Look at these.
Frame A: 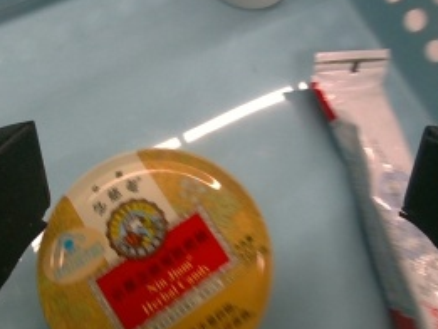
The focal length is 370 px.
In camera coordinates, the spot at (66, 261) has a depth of 10.4 centimeters.
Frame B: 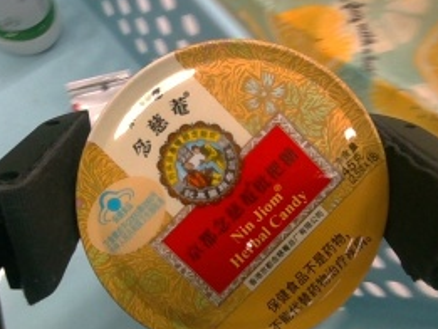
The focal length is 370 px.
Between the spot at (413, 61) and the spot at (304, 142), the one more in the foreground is the spot at (304, 142).
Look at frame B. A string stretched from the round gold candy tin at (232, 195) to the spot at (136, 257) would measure 2.4 centimeters.
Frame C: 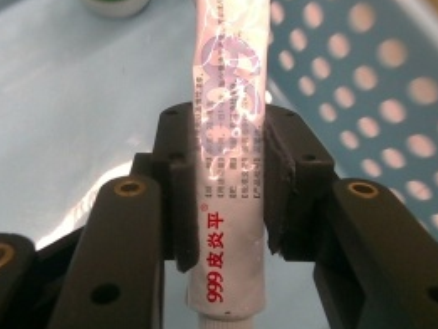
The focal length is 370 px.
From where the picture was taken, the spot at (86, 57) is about 17.8 centimeters away.
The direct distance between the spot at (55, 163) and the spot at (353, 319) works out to 14.2 centimeters.
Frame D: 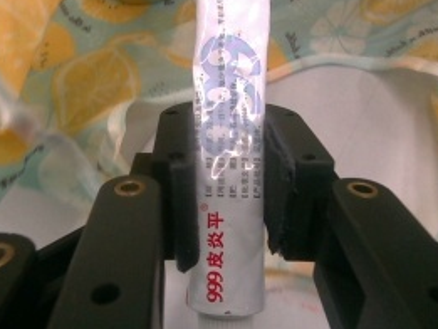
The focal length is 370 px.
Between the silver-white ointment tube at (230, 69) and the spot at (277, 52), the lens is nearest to the silver-white ointment tube at (230, 69).
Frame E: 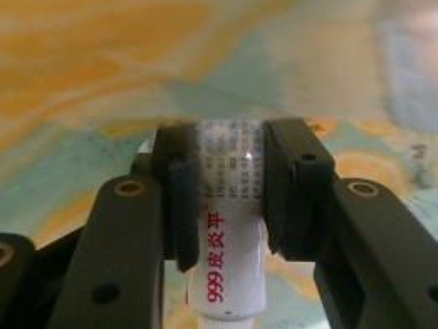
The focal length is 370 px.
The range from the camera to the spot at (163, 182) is 8.3 centimeters.
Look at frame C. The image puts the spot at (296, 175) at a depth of 8.1 centimeters.
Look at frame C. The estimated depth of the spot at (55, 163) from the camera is 16.6 centimeters.
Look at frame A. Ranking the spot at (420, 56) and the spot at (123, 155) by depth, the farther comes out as the spot at (420, 56).
